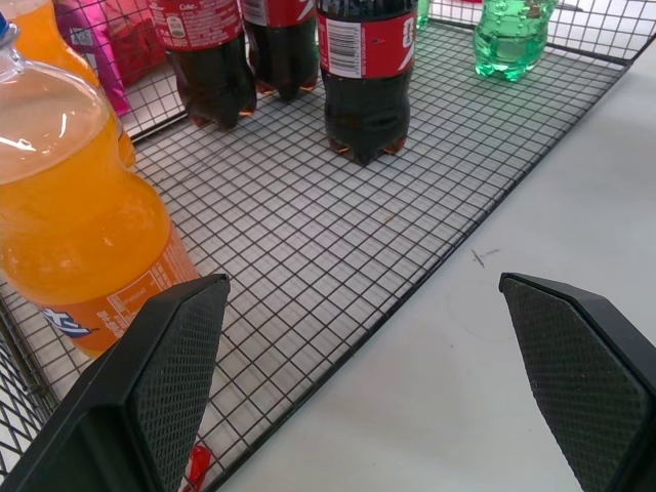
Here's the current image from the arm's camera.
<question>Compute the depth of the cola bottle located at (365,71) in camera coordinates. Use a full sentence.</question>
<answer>The photo places the cola bottle located at (365,71) at a depth of 0.240 m.</answer>
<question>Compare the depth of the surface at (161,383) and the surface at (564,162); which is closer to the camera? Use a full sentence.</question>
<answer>Of the surface at (161,383) and the surface at (564,162), nearest the camera position is the surface at (161,383).</answer>
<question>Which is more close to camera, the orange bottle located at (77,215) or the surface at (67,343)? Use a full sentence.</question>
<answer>Comparing the orange bottle located at (77,215) with the surface at (67,343), the nearer to the camera is the orange bottle located at (77,215).</answer>
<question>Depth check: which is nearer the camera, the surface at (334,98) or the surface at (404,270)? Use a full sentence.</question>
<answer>Weighing the surface at (334,98) against the surface at (404,270) for camera distance, the nearer is the surface at (404,270).</answer>
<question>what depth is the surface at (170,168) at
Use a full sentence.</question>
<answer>From where the picture was taken, the surface at (170,168) is about 0.312 m away.</answer>
